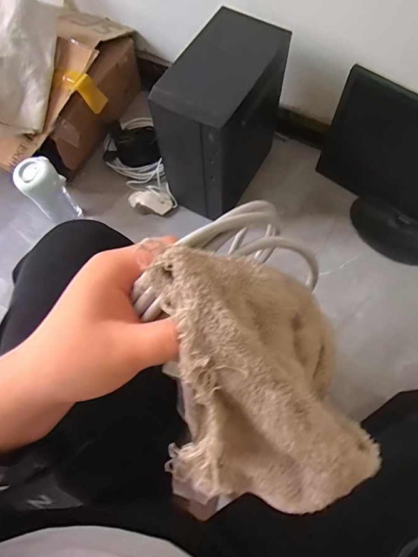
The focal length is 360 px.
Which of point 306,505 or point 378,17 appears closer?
point 306,505

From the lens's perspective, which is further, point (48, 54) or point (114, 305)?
point (48, 54)

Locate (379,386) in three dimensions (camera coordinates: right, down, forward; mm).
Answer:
(377, 239, 784)

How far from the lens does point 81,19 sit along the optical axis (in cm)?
97.7

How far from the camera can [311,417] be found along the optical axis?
15.1 centimetres

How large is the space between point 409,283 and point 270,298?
2.743 feet

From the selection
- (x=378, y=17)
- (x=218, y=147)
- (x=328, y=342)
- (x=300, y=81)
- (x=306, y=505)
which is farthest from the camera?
(x=300, y=81)

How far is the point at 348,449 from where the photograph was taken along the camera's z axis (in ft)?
0.51

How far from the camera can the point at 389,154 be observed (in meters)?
0.88

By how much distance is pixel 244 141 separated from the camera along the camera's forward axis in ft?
2.40

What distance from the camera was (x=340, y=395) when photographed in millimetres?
802

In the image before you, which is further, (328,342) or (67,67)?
(67,67)

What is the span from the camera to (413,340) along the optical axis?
2.712ft

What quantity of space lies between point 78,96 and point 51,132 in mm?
110

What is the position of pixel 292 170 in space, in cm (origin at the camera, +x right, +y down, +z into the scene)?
(22.2, -28.3, 93.9)

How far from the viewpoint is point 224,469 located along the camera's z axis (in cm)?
18.7

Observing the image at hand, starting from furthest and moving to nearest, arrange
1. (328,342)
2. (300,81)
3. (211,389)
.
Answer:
1. (300,81)
2. (328,342)
3. (211,389)

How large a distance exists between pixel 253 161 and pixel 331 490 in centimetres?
83.8

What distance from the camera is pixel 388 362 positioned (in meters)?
0.81

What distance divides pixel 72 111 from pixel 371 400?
944mm

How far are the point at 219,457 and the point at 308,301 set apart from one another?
0.09m

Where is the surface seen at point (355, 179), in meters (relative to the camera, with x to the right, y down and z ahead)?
(0.384, -0.258, 0.929)

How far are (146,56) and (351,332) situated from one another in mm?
938
